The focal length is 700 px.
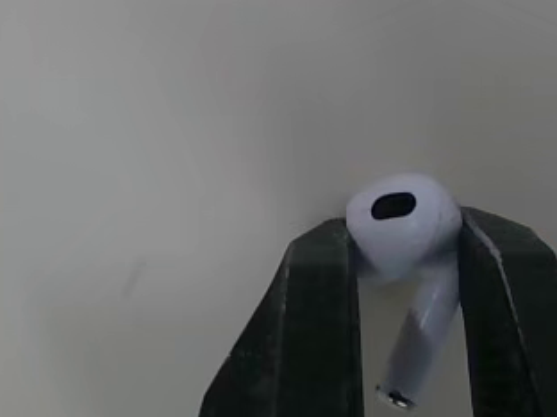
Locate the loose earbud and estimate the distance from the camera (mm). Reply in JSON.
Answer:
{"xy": [400, 218], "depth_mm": 90}

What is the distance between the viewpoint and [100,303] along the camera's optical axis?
10.8cm

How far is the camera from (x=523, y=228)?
8.4 centimetres

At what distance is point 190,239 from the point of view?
10.7cm

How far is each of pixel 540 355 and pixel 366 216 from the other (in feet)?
0.111

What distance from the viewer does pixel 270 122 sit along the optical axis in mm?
104

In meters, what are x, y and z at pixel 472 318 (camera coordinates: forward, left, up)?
(0.084, -0.024, -0.013)

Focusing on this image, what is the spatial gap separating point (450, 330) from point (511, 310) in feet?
0.121

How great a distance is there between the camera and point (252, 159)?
105 millimetres

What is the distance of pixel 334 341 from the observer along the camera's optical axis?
6.9 centimetres

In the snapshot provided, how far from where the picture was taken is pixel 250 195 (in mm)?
106

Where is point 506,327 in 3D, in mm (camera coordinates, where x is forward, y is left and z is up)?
(69, -23, -12)

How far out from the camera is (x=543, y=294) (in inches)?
2.74
